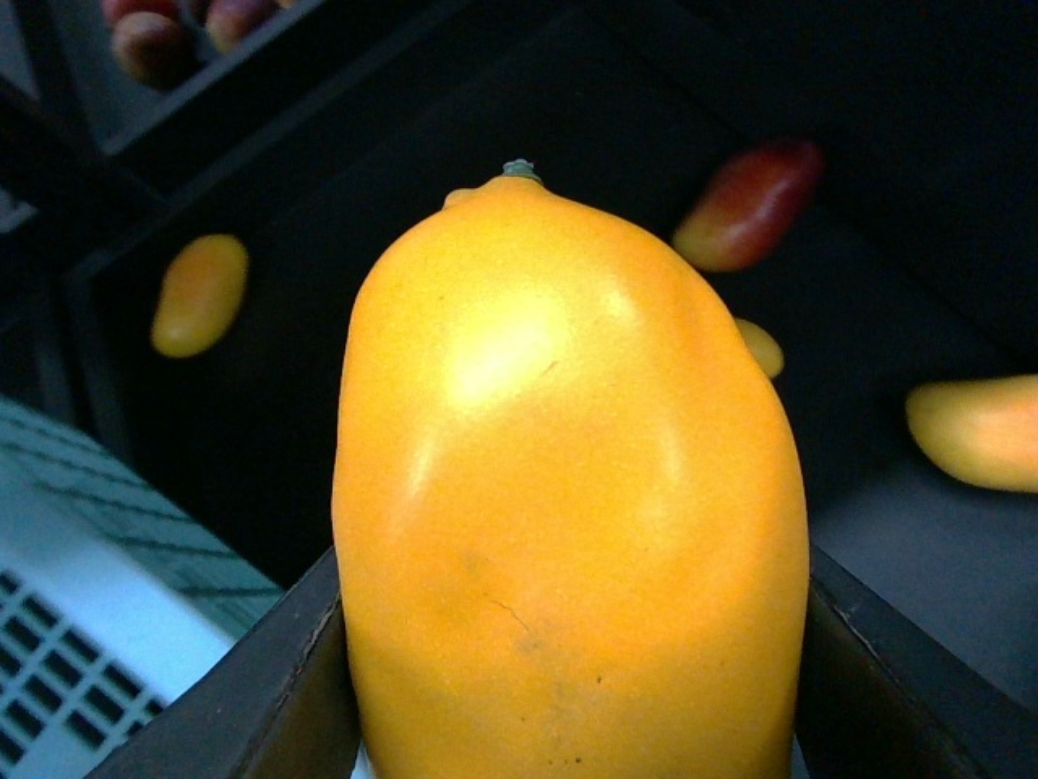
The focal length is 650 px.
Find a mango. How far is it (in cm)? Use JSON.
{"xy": [568, 489], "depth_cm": 6.5}
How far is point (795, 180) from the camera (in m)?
0.467
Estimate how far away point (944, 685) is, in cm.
6.5
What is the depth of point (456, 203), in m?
0.084
